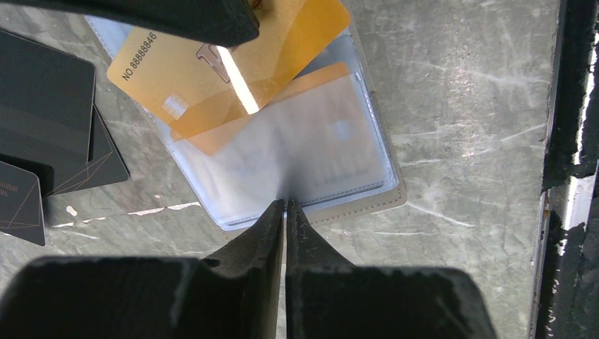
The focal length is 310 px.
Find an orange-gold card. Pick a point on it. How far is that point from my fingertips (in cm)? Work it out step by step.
Where the fingertips would meet: pixel (286, 207), depth: about 14.9 cm
Orange-gold card: pixel (203, 84), depth: about 12.0 cm
Forward = object depth - fingertip depth = 12.0 - 14.9 = -2.9 cm
Right of the fingertips: about -3.2 cm
Down from the fingertips: about -5.2 cm
Total distance = sqrt(forward^2 + right^2 + down^2) = sqrt((-2.9)^2 + (-3.2)^2 + (-5.2)^2) = 6.8 cm
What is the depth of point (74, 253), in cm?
20.2
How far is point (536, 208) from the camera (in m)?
0.147
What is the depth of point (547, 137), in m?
0.131
